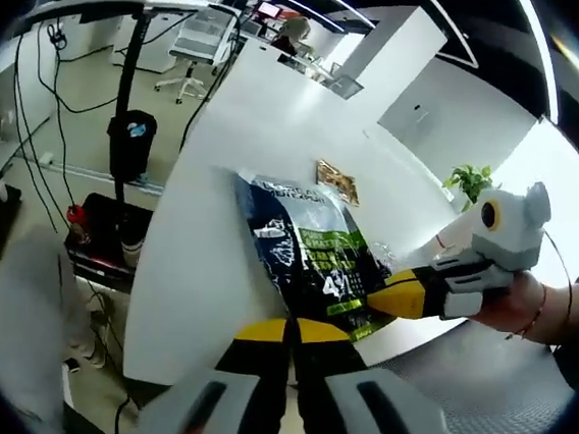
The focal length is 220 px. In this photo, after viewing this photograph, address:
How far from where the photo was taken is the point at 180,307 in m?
0.098

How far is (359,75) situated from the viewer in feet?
7.700

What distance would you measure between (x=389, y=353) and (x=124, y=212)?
0.949 m

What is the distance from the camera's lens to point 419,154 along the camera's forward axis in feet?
9.109

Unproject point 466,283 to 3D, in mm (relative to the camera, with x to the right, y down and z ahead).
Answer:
(137, 50, 118)

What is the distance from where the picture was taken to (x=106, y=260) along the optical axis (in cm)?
55.4

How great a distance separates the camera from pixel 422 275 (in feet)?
0.506

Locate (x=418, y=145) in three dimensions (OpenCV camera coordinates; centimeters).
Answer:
(201.5, -113.5, 279.9)

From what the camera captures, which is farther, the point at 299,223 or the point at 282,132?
the point at 282,132

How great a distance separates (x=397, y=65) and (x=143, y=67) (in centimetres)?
325.2

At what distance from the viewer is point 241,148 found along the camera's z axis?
21.6cm

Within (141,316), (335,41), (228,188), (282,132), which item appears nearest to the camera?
(141,316)

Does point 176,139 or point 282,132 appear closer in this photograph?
point 282,132

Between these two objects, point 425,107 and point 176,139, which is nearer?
point 176,139

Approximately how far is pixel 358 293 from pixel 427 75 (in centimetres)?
439.0

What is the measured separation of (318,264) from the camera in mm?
157

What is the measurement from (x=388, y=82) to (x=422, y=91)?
1001 mm

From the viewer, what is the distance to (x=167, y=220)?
0.125 m

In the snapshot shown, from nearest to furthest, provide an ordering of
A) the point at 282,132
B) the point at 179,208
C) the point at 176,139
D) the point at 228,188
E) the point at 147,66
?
the point at 179,208, the point at 228,188, the point at 282,132, the point at 176,139, the point at 147,66

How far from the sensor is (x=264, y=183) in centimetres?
18.9

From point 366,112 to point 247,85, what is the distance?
301.8 cm

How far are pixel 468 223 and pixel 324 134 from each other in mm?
299

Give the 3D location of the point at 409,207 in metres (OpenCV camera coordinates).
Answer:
(0.252, -0.022, 0.403)
